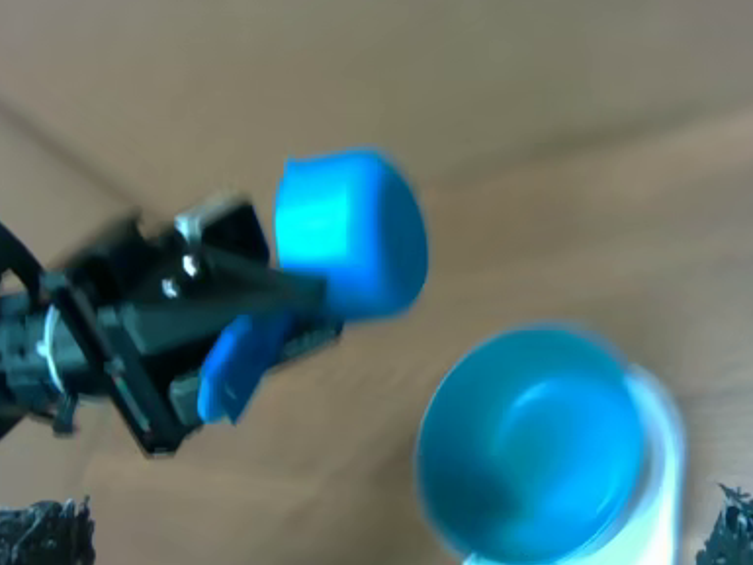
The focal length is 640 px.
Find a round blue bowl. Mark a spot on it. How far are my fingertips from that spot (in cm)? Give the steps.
Where the fingertips would meet: at (402, 537), depth: about 9.5 cm
Round blue bowl: at (532, 431), depth: about 49.3 cm
Forward = object depth - fingertip depth = 49.3 - 9.5 = 39.8 cm
Right of the fingertips: about 10.1 cm
Down from the fingertips: about 6.4 cm
Straight-line distance = sqrt(forward^2 + right^2 + down^2) = sqrt(39.8^2 + 10.1^2 + 6.4^2) = 41.6 cm
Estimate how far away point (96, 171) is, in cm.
98.5
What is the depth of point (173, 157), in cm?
89.5
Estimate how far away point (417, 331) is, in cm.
67.6
